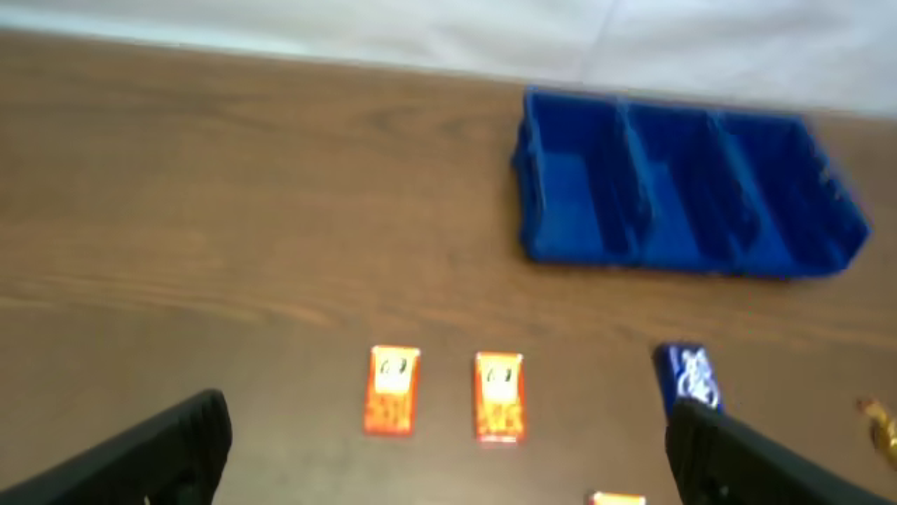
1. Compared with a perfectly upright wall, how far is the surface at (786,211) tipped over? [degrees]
Around 0°
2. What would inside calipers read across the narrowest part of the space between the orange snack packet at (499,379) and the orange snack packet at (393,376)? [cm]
Around 5 centimetres
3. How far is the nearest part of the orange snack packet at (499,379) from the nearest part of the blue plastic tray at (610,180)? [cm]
Around 9 centimetres
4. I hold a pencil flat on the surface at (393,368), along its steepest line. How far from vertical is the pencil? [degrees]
Around 88°
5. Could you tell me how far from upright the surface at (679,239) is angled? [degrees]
Around 90°
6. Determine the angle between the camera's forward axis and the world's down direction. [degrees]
Around 34°
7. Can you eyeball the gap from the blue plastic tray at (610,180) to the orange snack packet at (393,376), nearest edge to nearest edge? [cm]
Around 13 centimetres
